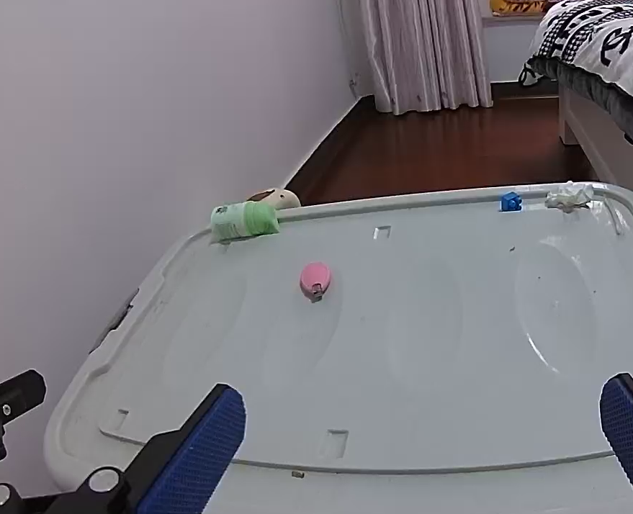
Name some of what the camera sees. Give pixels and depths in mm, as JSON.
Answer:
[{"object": "pale lid", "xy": [546, 311], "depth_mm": 347}]

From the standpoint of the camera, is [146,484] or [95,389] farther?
[95,389]

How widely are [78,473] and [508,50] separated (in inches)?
88.86

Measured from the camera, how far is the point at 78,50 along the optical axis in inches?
26.13

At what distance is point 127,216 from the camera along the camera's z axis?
2.700 ft

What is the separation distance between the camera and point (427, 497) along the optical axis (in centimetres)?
24.7

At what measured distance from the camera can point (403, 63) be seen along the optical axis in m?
1.973

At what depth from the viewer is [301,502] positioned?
0.271 m

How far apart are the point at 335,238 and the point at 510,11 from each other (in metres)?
1.877

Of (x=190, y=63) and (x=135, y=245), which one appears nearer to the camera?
(x=135, y=245)

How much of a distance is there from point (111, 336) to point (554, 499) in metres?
0.485

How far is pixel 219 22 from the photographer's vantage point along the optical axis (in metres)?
1.067

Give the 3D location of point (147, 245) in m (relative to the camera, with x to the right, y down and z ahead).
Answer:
(-0.355, -0.025, 0.872)

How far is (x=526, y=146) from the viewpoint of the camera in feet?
5.005

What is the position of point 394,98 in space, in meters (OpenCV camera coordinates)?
(0.360, -0.789, 2.076)

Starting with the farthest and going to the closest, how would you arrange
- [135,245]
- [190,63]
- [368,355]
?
[190,63]
[135,245]
[368,355]

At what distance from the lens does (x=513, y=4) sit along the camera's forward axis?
67.64 inches

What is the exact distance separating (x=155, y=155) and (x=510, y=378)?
830 mm
